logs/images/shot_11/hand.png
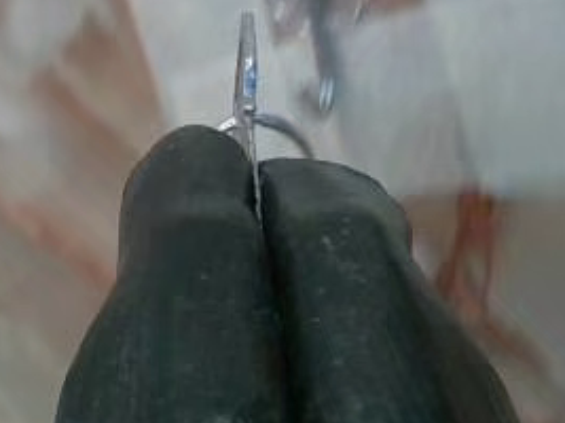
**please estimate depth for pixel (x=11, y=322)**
265 mm

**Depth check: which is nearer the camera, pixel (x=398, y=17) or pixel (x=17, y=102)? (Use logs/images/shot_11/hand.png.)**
pixel (x=398, y=17)

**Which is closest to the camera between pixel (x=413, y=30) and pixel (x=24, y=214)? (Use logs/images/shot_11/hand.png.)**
pixel (x=413, y=30)

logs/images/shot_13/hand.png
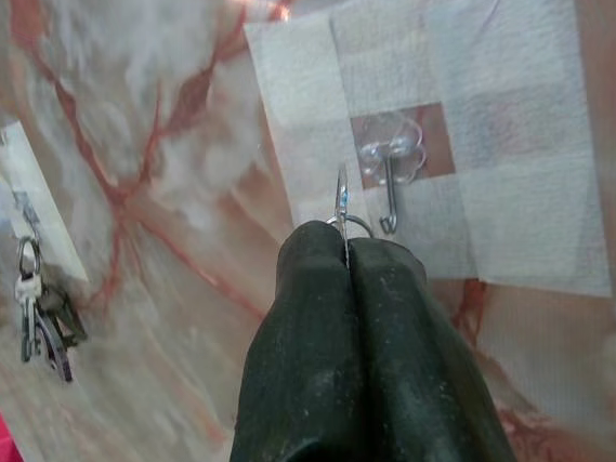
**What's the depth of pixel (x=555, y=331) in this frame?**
131 mm

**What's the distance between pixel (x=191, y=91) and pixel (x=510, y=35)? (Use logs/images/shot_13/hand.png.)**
125 mm

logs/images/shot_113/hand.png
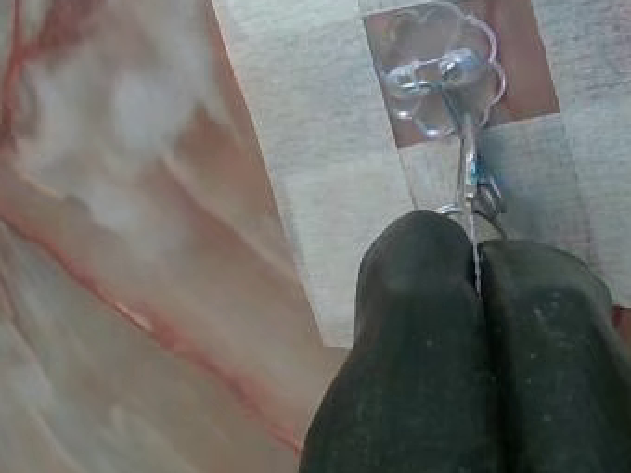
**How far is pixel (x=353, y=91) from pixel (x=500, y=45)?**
32 mm

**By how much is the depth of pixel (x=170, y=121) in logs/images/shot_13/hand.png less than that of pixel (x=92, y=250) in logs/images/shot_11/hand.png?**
32 mm

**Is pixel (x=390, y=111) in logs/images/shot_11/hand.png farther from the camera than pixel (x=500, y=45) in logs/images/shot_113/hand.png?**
yep

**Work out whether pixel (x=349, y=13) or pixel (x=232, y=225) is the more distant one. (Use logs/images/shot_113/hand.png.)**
pixel (x=232, y=225)

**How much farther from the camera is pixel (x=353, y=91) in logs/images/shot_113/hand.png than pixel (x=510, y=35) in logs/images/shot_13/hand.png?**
33 mm

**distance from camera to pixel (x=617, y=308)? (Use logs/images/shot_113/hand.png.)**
127 mm

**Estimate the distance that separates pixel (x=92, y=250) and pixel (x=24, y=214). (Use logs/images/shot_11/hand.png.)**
25 mm

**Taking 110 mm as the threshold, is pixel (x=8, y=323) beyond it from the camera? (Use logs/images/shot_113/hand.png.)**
yep

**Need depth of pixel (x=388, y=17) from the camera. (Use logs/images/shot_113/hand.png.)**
131 mm

